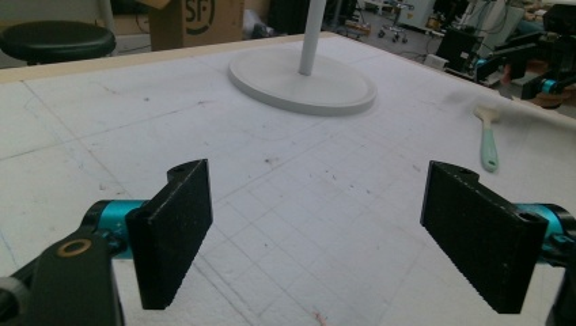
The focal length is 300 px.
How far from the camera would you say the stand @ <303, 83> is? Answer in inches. 15.4 inches
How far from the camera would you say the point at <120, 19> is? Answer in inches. 82.9 inches
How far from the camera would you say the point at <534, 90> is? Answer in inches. 14.8 inches
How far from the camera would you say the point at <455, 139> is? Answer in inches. 14.2 inches
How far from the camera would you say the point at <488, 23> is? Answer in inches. 112.9 inches
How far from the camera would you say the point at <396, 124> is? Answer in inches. 14.4 inches
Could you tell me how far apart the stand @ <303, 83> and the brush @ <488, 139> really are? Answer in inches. 9.7 inches
